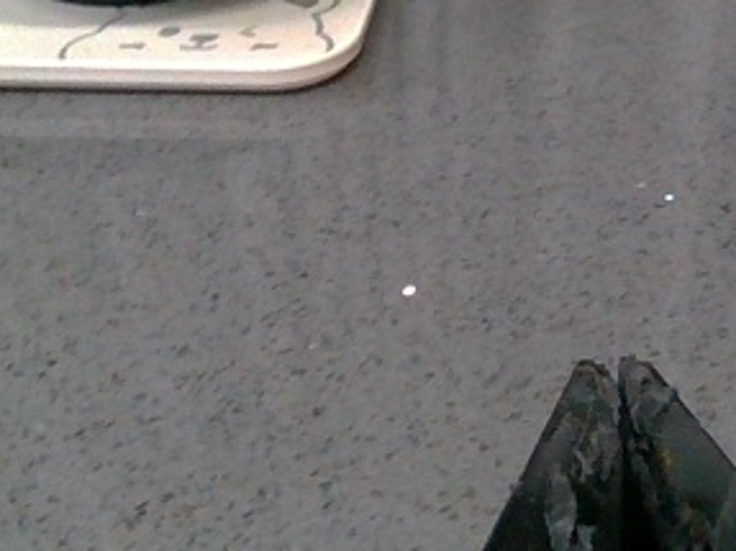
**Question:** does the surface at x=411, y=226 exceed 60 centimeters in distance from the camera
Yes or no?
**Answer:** no

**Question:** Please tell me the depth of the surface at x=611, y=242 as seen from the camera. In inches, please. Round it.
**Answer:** about 12 inches

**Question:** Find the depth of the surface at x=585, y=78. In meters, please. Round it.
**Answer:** about 0.40 meters

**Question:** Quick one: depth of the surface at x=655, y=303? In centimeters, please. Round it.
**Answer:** about 28 centimeters

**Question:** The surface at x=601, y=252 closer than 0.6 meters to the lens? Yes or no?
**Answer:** yes

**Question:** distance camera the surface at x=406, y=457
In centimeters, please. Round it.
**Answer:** about 24 centimeters

